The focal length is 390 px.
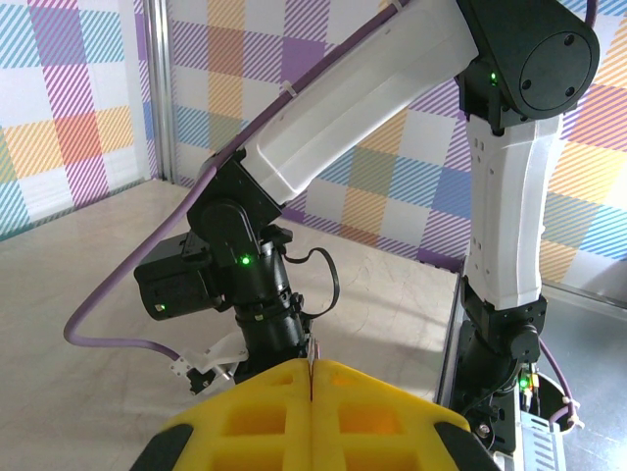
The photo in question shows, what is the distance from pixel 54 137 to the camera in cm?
69.8

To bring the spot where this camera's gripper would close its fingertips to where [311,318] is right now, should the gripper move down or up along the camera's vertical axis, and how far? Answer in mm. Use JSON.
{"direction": "down", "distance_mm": 55}

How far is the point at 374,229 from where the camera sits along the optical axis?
0.825 metres

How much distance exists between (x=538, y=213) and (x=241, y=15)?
0.676 m

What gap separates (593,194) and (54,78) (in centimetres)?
94.2

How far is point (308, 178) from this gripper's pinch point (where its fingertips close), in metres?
0.217

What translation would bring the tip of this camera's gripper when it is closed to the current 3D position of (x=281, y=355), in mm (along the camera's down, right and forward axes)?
(72, -25, 254)

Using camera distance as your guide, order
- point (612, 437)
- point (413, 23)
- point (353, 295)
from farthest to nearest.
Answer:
point (353, 295)
point (612, 437)
point (413, 23)

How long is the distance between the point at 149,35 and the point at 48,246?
19.33 inches

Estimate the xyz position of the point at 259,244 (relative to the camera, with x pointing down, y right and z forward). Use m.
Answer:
(0.006, -0.039, 0.306)

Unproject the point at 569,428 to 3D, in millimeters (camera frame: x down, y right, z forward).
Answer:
(221, 302, 440)

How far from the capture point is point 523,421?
0.444 metres

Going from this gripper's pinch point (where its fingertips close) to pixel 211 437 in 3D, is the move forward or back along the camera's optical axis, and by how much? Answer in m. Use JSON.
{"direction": "back", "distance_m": 0.032}

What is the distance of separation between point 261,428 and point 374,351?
46.6 centimetres

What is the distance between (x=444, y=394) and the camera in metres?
0.457

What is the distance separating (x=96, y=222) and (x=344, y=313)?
493mm

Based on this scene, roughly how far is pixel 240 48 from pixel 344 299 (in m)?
0.550

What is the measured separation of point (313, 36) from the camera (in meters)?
0.714

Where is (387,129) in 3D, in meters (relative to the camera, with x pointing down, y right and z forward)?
(-0.204, 0.150, 0.727)

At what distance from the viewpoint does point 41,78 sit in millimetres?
650

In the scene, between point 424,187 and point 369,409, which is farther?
point 424,187

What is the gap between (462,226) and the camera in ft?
2.440

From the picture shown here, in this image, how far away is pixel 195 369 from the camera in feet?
1.211

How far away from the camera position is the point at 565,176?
63.5 centimetres

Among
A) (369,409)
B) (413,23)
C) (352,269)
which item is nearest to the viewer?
(369,409)

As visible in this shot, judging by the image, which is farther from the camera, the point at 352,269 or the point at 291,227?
the point at 291,227

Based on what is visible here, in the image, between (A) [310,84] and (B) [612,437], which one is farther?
(B) [612,437]
